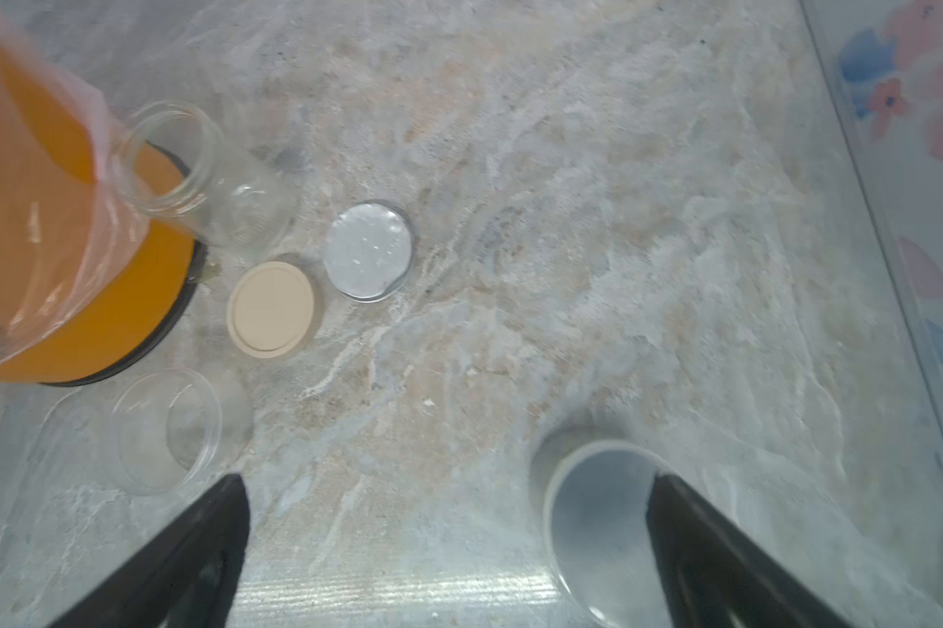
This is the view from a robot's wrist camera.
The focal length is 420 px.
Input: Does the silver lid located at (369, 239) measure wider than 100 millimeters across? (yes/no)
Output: no
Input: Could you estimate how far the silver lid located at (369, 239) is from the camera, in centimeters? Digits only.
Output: 38.3
